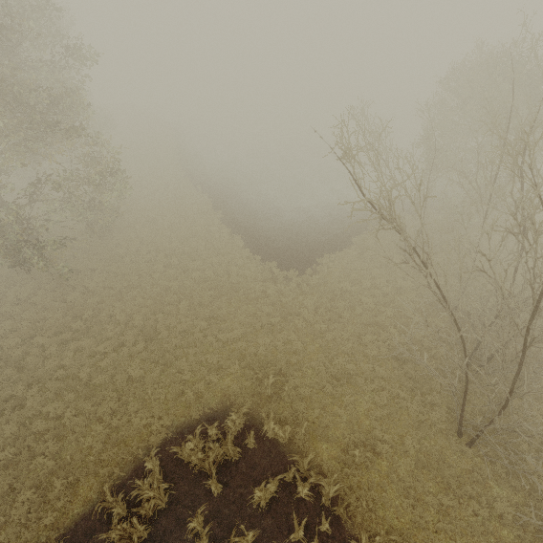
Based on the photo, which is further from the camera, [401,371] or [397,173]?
[397,173]

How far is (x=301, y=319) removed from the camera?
16.5 metres

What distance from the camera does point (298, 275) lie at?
19.8 metres

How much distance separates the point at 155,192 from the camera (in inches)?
1139

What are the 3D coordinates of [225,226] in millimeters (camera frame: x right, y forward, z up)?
(-3582, 23526, 3581)

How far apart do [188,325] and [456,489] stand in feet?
42.8

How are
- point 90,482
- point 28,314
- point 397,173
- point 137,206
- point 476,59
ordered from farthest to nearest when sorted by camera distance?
point 397,173, point 137,206, point 476,59, point 28,314, point 90,482

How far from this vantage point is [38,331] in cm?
1648

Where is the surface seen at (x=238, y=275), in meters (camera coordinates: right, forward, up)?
(-2.15, 19.99, -0.22)

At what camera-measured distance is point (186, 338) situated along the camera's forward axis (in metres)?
15.8

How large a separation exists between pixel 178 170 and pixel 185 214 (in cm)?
953

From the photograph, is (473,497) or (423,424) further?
(423,424)

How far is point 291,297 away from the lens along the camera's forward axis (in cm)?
1784

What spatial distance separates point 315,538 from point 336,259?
46.9 ft

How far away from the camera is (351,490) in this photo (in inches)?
439

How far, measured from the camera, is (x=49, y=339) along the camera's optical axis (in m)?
15.7

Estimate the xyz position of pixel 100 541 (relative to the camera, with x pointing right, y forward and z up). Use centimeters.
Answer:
(-556, 1034, -875)

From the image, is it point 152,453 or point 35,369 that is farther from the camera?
point 35,369

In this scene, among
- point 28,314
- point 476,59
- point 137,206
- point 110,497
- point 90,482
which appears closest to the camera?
point 110,497

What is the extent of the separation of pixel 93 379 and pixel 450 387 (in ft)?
48.8
